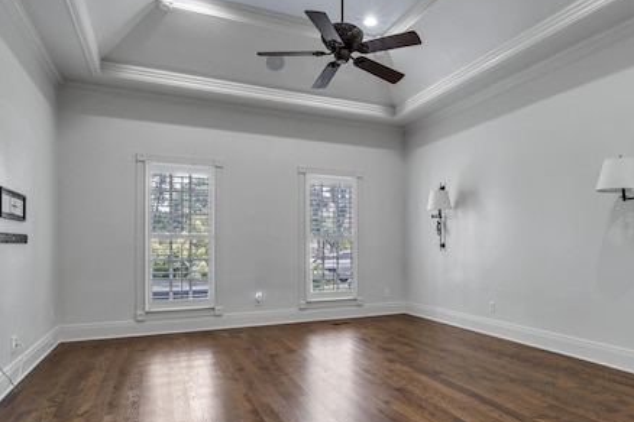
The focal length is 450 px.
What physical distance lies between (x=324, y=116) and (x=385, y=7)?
6.19 feet

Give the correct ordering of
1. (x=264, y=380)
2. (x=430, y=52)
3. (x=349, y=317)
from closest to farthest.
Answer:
1. (x=264, y=380)
2. (x=430, y=52)
3. (x=349, y=317)

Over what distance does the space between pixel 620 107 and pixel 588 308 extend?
186 cm

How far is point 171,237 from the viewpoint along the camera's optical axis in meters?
5.87

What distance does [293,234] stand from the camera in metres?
6.41

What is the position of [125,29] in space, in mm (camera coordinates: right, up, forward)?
(-2029, 1931, 5172)

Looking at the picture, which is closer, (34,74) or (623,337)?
(623,337)

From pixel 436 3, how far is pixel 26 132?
4179 mm

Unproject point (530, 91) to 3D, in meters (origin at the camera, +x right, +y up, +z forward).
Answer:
(2.37, 1.31, 4.83)

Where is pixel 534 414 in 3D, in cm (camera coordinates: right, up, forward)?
(143, -133, 271)

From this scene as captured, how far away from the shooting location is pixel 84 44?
180 inches

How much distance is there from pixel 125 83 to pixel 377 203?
3707 millimetres

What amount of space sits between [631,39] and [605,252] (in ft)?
6.16

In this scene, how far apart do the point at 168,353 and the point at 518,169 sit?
168 inches

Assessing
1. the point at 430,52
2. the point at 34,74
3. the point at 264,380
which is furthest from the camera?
the point at 430,52

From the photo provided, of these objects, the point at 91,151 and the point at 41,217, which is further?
the point at 91,151

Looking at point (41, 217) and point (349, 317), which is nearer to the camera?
point (41, 217)

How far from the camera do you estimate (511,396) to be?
305 centimetres

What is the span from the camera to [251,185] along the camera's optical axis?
6251mm

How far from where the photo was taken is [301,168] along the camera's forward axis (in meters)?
6.50

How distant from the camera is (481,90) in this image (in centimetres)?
548

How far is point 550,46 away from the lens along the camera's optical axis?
433 centimetres

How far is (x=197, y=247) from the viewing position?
19.6ft
